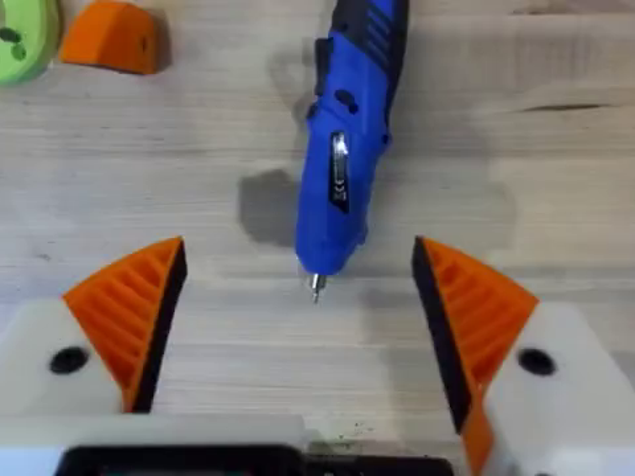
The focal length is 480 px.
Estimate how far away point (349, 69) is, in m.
0.289
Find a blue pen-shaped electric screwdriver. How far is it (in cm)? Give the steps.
Pixel: (360, 53)
Edge pixels: (308, 144), (384, 153)
Apparent size = √((384 - 308)² + (153 - 144)²) = 77 px
Physical size ≈ 4.9 cm
Distance from the camera = focal length · physical size / apparent size = 480 · 4.9 / 77 = 30.5 cm
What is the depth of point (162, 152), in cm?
34.5
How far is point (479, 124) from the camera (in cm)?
32.9
